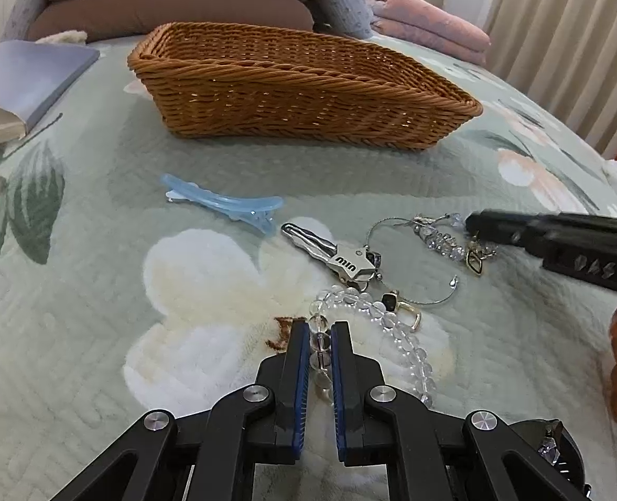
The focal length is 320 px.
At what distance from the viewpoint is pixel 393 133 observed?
0.25 metres

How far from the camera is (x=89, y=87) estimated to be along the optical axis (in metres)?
0.27

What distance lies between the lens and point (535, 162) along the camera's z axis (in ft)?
1.24

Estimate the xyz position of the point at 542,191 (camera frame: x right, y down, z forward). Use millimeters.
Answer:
(275, -69, 305)

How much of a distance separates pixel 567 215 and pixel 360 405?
208 mm

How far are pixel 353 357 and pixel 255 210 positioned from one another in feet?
0.32

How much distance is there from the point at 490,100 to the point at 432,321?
71.5 cm

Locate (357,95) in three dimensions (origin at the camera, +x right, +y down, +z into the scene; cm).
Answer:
(3.3, -10.5, 20.0)

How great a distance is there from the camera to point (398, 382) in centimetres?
12.4

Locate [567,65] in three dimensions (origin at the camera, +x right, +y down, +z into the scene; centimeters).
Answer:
(146.1, -105.5, 115.7)

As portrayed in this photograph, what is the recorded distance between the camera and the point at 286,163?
8.47 inches

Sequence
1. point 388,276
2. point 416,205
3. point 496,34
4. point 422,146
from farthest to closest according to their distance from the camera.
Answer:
point 496,34, point 422,146, point 416,205, point 388,276

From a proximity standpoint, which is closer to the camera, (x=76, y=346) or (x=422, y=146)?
(x=76, y=346)

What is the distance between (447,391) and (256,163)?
0.18m

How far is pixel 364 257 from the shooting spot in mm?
161

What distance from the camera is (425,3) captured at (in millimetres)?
1016

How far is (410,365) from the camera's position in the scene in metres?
0.13

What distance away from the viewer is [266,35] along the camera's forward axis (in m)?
0.29

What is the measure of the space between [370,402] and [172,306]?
0.296 feet

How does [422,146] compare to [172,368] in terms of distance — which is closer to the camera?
[172,368]

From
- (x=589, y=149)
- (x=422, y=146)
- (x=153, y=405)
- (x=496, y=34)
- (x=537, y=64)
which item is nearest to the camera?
(x=153, y=405)

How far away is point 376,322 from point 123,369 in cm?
11.1

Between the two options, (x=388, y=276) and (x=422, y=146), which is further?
(x=422, y=146)
